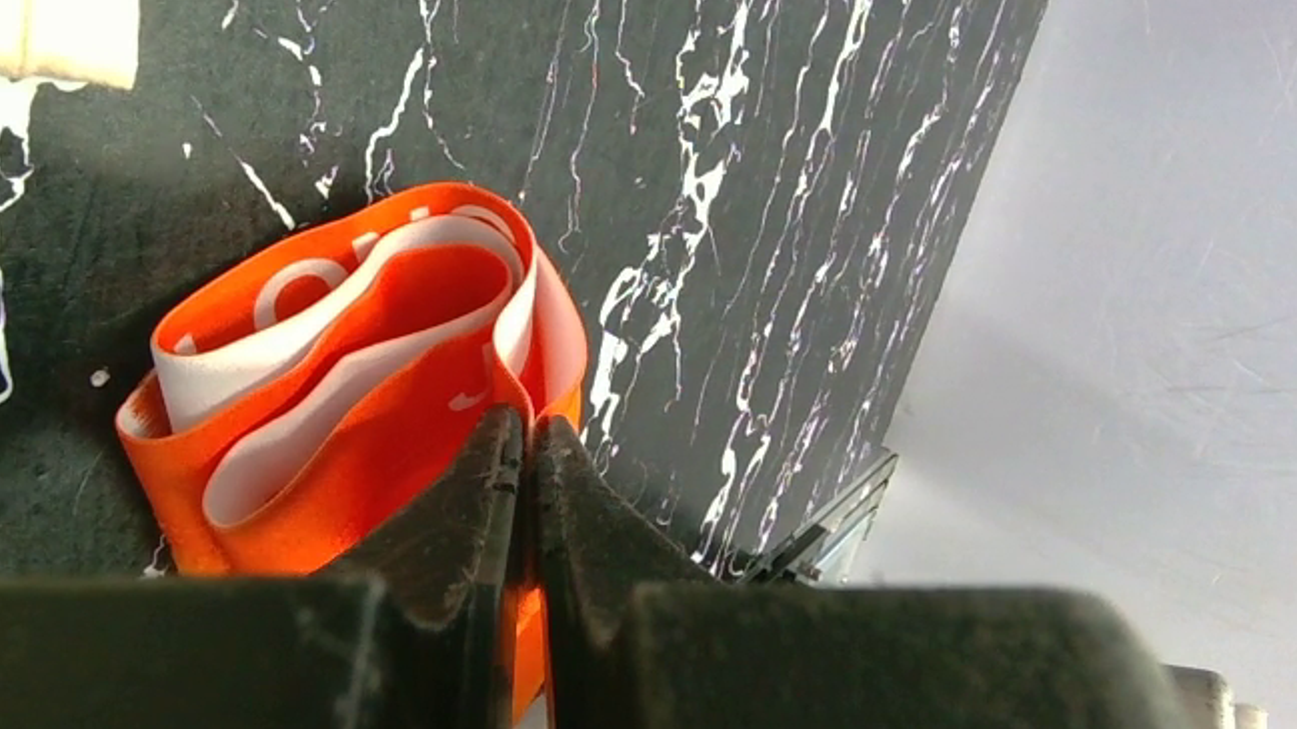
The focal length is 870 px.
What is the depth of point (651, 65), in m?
0.24
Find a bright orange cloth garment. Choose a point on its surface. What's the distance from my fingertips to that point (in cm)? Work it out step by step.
Where the fingertips would meet: at (526, 424), depth: about 14.9 cm
Bright orange cloth garment: at (395, 323), depth: about 15.4 cm
Ahead = object depth - fingertip depth = 15.4 - 14.9 = 0.5 cm
Right of the fingertips: about -2.3 cm
Down from the fingertips: about -1.7 cm
Distance = sqrt(ahead^2 + right^2 + down^2) = sqrt(0.5^2 + (-2.3)^2 + (-1.7)^2) = 2.9 cm
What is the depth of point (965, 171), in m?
0.62
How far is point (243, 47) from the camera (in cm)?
13.8
